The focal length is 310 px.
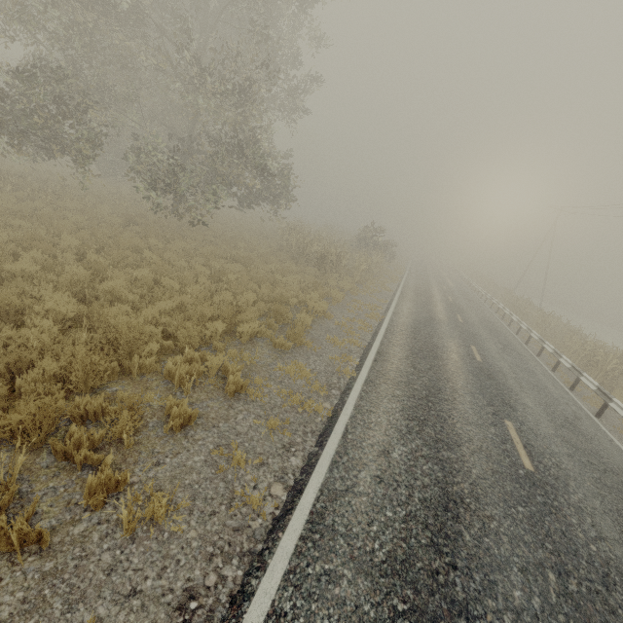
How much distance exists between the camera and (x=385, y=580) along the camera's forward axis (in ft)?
11.1

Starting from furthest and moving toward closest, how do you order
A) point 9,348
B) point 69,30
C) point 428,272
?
point 428,272, point 69,30, point 9,348

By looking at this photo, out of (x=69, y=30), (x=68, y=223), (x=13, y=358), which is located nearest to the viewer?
(x=13, y=358)

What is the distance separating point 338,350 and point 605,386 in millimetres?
13856

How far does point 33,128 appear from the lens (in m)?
11.3

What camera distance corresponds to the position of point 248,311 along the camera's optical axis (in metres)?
8.68

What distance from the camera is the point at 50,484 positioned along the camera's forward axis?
3.45m

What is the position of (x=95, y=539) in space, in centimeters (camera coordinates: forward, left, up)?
(311, 215, -228)

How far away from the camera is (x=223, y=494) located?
3969 millimetres

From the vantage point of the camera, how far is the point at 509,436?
7020 mm

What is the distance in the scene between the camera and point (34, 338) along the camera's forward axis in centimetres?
504

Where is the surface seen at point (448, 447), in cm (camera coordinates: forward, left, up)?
(596, -262, -260)

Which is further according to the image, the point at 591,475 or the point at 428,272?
the point at 428,272

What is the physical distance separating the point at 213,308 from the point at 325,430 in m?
4.57

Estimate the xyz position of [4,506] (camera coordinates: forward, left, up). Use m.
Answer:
(2.99, 2.95, -1.87)

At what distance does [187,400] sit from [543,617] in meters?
5.20

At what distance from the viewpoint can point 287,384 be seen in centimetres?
670

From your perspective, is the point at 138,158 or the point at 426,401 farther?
the point at 138,158

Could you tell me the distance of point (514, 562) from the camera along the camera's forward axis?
406cm

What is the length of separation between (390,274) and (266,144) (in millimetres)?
14385

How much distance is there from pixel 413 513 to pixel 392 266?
99.1ft

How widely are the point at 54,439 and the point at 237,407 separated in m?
2.54

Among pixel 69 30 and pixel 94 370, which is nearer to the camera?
pixel 94 370
